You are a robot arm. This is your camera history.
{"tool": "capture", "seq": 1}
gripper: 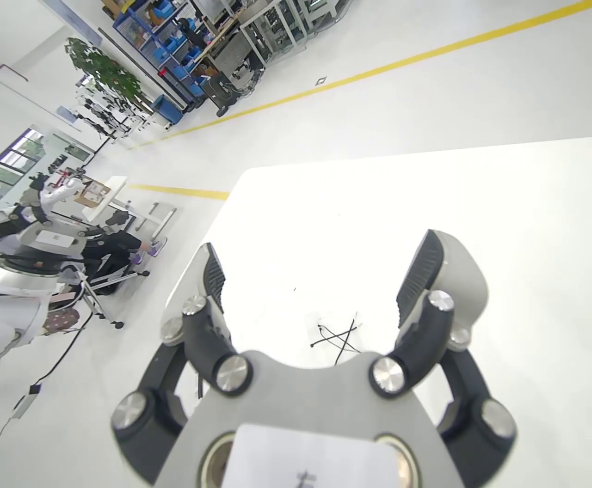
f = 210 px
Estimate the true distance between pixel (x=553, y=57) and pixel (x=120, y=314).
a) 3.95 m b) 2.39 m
a
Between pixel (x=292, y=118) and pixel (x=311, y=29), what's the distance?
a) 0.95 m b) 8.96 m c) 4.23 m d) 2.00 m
d
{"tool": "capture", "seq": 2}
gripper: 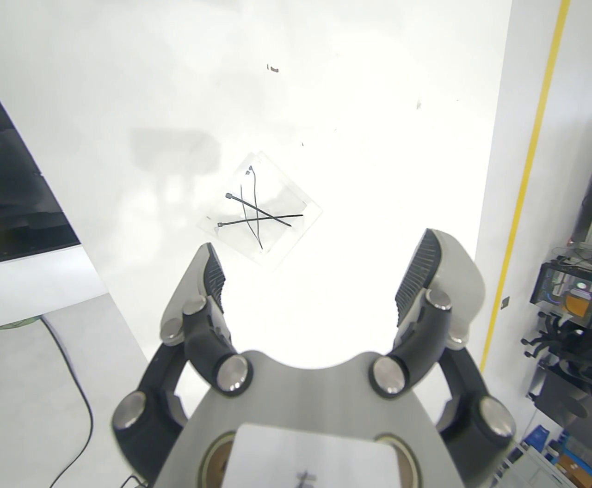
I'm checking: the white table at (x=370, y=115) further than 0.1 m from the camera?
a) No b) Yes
b
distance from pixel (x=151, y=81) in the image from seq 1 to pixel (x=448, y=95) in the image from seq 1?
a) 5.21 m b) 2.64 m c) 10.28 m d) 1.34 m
a
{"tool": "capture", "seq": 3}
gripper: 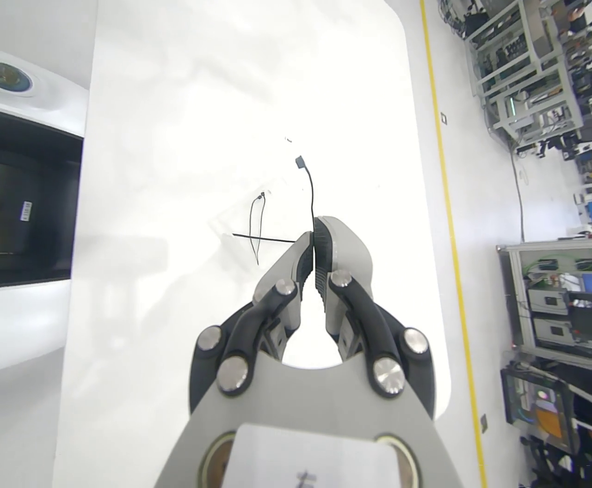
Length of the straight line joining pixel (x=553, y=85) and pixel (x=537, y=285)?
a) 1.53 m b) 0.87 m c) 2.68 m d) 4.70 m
c
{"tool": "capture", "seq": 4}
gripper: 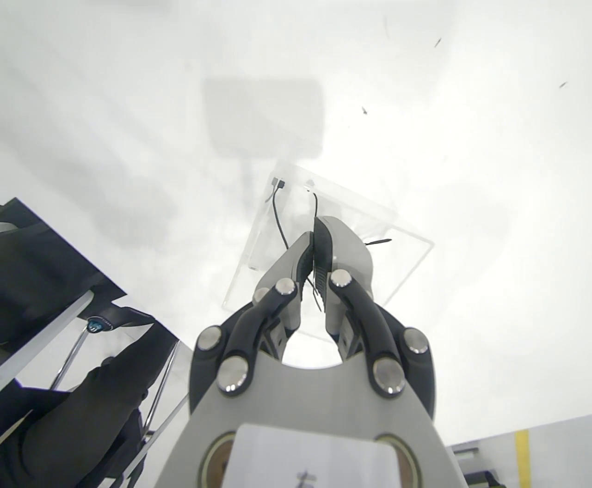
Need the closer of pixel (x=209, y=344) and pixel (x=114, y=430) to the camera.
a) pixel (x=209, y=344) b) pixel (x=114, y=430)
a
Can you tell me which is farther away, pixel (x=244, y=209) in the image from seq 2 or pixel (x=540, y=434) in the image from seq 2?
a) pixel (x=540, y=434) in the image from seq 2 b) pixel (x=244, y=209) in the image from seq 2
a
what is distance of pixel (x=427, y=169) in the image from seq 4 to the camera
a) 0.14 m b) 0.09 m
a
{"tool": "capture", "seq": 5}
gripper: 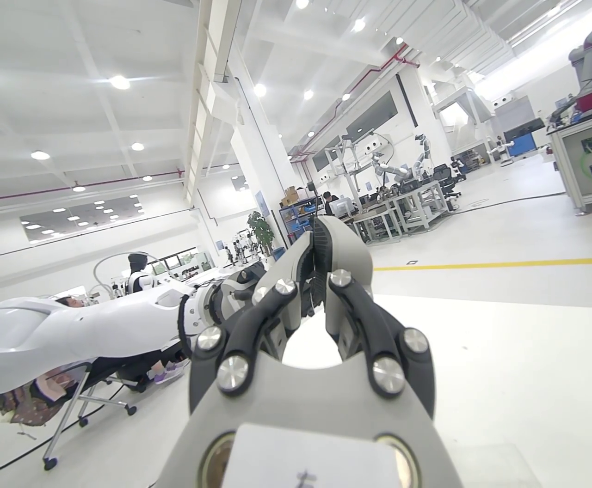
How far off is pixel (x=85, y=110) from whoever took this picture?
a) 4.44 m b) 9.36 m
a
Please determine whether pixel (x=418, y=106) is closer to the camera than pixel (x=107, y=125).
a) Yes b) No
b
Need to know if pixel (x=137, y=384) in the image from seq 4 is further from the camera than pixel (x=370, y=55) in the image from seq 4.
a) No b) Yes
b
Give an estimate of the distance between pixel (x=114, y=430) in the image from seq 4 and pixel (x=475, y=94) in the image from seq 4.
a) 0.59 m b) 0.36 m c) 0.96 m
c
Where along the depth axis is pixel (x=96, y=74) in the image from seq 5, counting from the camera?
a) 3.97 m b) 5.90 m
a
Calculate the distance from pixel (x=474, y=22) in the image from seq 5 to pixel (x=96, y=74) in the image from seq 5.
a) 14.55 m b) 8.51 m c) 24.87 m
b
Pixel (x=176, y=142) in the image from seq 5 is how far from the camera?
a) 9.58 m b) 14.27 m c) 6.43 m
c
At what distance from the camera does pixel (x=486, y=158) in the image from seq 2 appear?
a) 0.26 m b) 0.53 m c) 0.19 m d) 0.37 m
d
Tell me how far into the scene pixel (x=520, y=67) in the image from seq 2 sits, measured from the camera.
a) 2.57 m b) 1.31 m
b
